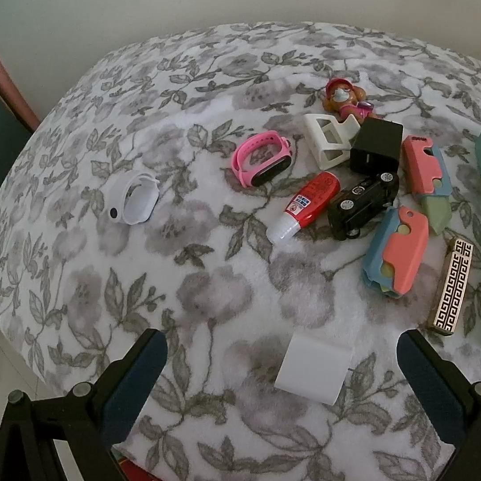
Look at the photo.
Would pulling the gold patterned bar to the left bring it closer to the centre of the photo?
Answer: Yes
If the image's left-right axis were reversed, which side of the gold patterned bar would the red glue tube be on: right or left?
Answer: Right
If you were moving the red glue tube instead, would you move it left or right, as the camera sees it, to put it dead centre?
Answer: Left
A scan reads the image's pixels row by row starting from the bottom. Which does it reach first, the red glue tube or the gold patterned bar?
Answer: The gold patterned bar
